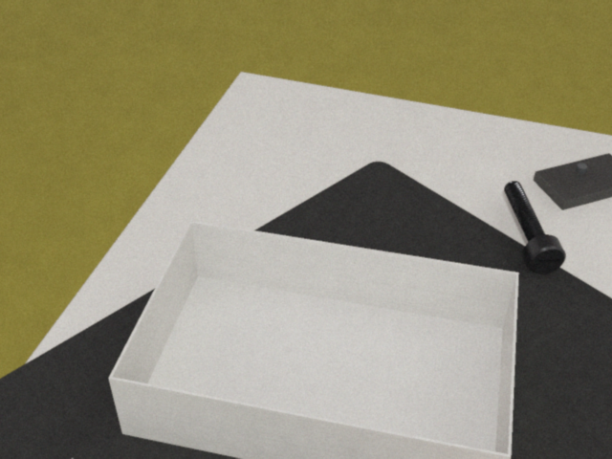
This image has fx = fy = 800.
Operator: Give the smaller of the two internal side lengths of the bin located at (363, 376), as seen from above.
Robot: 18.8 centimeters
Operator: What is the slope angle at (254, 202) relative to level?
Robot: 0 degrees
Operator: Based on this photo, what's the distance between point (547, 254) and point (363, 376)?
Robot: 23.0 centimeters
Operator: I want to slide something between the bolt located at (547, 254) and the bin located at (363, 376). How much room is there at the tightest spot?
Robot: 7.9 centimeters
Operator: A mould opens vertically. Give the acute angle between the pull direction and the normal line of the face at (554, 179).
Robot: 0 degrees
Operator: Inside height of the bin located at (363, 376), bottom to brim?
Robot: 7.2 centimeters
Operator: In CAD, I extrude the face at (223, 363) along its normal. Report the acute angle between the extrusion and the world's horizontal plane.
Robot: 90 degrees
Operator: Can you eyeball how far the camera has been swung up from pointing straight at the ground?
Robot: 49 degrees
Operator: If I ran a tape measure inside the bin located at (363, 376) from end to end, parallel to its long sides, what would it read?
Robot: 30.2 centimeters
